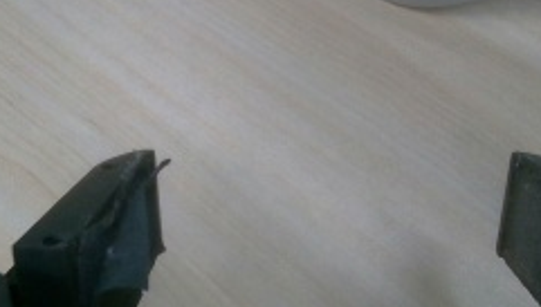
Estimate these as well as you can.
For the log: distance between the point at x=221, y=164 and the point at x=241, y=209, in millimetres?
14 mm
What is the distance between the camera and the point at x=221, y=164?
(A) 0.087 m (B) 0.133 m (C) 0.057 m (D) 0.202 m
(B)
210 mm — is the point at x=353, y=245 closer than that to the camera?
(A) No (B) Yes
(B)
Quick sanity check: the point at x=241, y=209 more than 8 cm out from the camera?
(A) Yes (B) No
(A)
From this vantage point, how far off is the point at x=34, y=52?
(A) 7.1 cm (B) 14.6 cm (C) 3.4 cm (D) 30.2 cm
(B)
